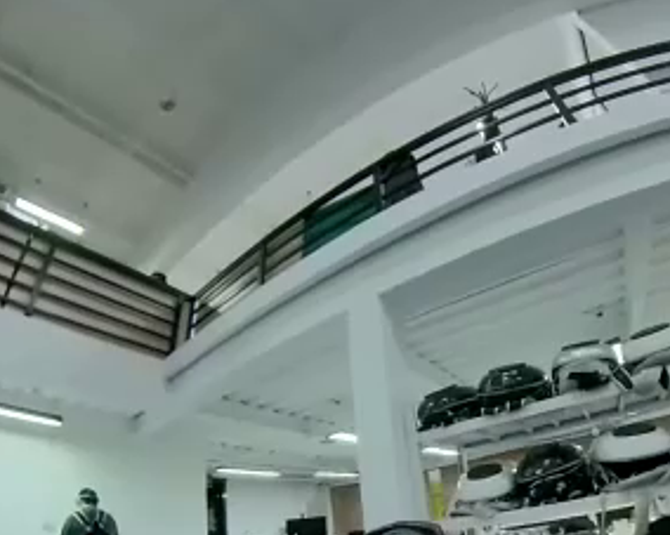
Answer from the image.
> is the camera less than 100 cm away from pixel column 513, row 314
No
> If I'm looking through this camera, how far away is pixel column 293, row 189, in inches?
That's 182.7 in.
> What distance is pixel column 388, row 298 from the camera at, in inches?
Looks like 79.3 in.
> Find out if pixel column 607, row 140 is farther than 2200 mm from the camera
No
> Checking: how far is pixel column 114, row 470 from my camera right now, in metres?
Its depth is about 3.714 m.
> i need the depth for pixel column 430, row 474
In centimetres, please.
It's about 140.8 cm away.
